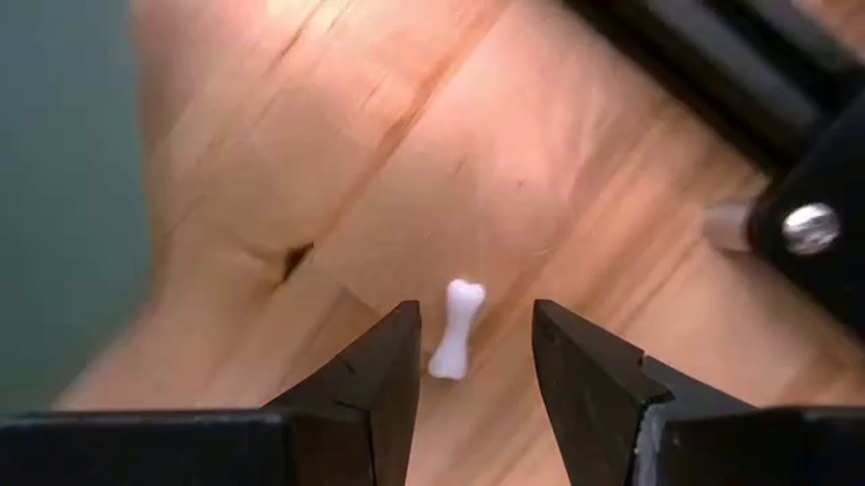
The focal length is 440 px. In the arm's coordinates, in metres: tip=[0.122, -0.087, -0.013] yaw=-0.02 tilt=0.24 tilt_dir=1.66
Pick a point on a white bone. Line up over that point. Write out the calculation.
White bone: at (454, 328)
Going straight down, the gripper lands at: (482, 314)
Error right in the image ≈ -0.008 m
Error up in the image ≈ -0.004 m
Image right, in the arm's axes = (cos(yaw), sin(yaw)) = (cos(-0.02), sin(-0.02)) = (1.000, -0.020)
Image up, in the arm's axes = (-sin(yaw), cos(yaw)) = (0.020, 1.000)
Move = error right · image right + error up · image up = -0.008 · (1.000, -0.020) + (-0.004) · (0.020, 1.000) = (-0.008, -0.004) m
Goal = tip + move = (0.122, -0.087) + (-0.008, -0.004) = (0.114, -0.091) m
Distance to move = √((-0.008)² + (-0.004)²) = 0.009 m
Lined up already (within 0.02 m)? 0.009 < 0.02, so yes
